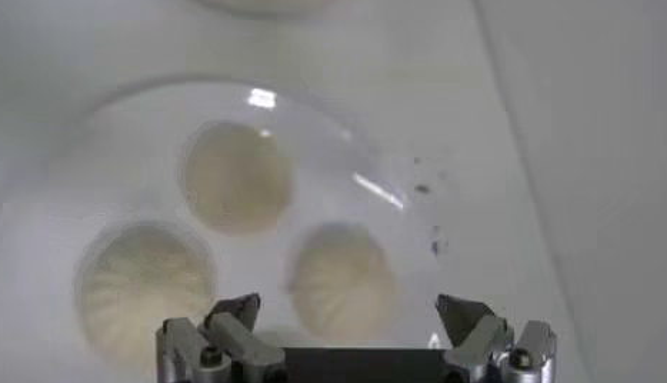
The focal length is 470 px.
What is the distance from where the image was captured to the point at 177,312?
12.34 inches

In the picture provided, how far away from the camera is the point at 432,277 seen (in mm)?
389

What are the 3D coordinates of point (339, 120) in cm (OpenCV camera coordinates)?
(0.4, -5.8, 38.7)

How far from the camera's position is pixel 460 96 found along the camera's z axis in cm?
46.3

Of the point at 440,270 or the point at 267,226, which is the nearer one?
the point at 267,226

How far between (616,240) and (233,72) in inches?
15.01

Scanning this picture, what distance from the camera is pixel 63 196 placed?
0.296 m

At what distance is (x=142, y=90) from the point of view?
0.347m

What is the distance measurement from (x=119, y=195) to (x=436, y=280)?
253mm

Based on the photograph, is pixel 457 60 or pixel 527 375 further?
pixel 457 60

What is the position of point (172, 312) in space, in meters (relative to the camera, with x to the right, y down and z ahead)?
(-0.109, 0.081, 0.312)

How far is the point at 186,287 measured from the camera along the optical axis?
320mm

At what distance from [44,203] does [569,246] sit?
45.2 centimetres

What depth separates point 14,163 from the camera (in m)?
0.304

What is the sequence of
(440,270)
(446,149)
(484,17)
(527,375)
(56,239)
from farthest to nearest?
(484,17), (446,149), (440,270), (56,239), (527,375)

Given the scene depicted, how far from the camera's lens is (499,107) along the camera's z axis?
47.8 cm

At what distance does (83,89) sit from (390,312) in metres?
0.284

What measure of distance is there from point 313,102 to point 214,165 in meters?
0.096

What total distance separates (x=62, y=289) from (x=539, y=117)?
46.2 cm

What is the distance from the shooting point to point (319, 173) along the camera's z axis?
0.378m

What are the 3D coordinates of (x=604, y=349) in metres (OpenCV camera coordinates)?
(0.258, 0.150, 0.444)

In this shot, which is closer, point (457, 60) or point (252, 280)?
point (252, 280)

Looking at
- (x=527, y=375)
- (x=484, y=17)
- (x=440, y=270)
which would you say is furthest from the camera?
(x=484, y=17)
